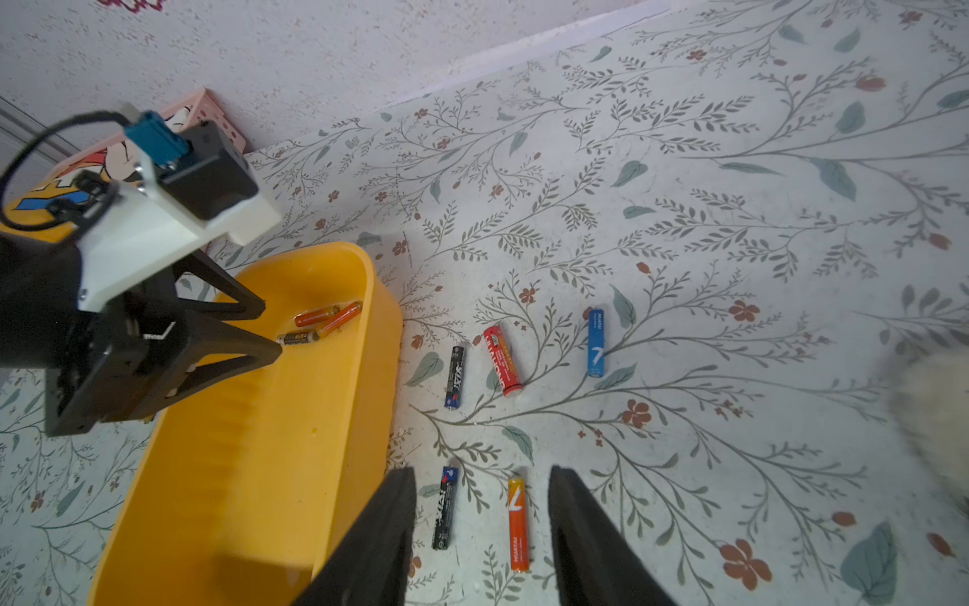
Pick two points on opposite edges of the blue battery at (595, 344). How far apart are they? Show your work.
True size ~ 4.3 cm
Opposite edges: (595, 377), (597, 308)
Size in pixels = sqrt((597 - 595)**2 + (377 - 308)**2) = 69 px
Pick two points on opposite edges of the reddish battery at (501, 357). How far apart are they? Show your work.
True size ~ 4.7 cm
Opposite edges: (491, 327), (514, 393)
Size in pixels = sqrt((514 - 491)**2 + (393 - 327)**2) = 70 px
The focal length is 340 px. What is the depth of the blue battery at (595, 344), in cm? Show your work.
Depth = focal length * true size / size in pixels = 340 * 4.3 / 69 = 21.2 cm
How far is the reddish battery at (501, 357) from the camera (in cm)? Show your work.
Depth = focal length * true size / size in pixels = 340 * 4.7 / 70 = 22.8 cm
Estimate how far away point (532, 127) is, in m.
0.350
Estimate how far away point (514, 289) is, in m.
0.272
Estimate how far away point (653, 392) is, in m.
0.208
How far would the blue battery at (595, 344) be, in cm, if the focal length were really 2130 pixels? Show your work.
Depth = focal length * true size / size in pixels = 2130 * 4.3 / 69 = 132.7 cm
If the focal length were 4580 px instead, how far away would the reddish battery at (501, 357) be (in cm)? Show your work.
Depth = focal length * true size / size in pixels = 4580 * 4.7 / 70 = 307.5 cm
